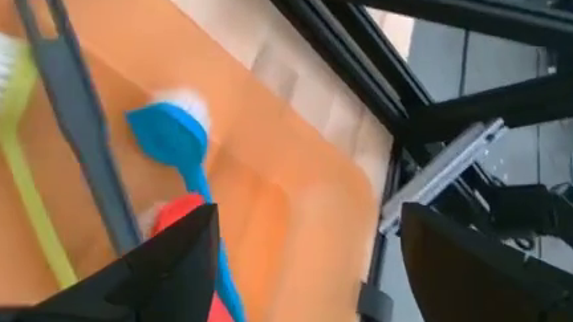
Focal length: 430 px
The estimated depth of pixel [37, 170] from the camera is 20 cm.
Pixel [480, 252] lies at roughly 8 cm from the camera.
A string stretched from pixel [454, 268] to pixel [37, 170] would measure 19 cm.
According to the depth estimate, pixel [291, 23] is 36 cm from the camera.
